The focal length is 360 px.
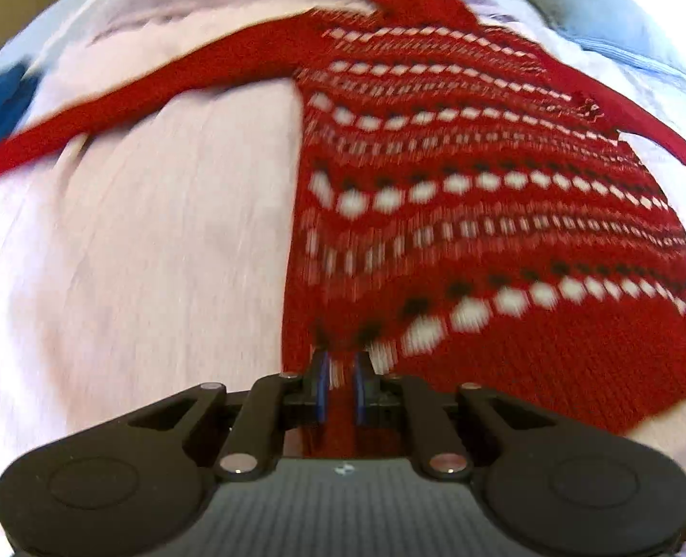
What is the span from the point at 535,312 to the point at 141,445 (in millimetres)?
172

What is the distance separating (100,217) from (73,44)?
452 mm

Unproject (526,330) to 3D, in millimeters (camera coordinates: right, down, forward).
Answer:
(88, 25, 157)

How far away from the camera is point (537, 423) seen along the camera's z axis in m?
0.073

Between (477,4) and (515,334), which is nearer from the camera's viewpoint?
(515,334)

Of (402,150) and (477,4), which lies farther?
(477,4)

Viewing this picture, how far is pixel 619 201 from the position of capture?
0.761ft

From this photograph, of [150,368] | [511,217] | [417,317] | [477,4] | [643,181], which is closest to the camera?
[150,368]

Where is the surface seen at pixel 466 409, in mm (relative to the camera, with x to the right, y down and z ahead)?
(31, 33, 84)

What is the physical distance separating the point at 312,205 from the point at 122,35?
460mm

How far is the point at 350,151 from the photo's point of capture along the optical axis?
0.762 ft

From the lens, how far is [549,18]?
0.504 m

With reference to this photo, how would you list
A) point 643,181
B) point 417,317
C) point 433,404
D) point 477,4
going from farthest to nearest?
point 477,4, point 643,181, point 417,317, point 433,404

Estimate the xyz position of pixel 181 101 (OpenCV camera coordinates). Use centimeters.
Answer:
(-13.7, -15.0, 25.7)

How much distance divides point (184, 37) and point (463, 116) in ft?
1.153

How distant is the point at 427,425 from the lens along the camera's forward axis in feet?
0.247

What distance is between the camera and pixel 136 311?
5.88 inches

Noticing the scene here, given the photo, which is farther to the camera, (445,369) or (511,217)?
(511,217)

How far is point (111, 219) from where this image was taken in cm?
18.0

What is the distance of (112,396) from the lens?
12.5 cm

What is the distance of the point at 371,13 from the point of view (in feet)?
1.314

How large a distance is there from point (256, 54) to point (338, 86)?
0.108 meters

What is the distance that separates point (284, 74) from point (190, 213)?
0.612ft
